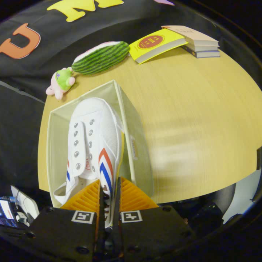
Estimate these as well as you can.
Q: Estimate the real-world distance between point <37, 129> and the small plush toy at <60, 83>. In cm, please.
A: 63.3cm or so.
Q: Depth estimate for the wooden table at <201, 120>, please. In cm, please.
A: Looks like 30.4cm.
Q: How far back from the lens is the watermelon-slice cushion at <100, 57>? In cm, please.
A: Maybe 40.2cm.
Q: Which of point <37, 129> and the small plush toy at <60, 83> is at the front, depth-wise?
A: The nearer one is the small plush toy at <60, 83>.
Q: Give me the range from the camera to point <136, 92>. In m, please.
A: The depth is 0.408m.
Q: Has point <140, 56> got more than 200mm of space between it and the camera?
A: yes
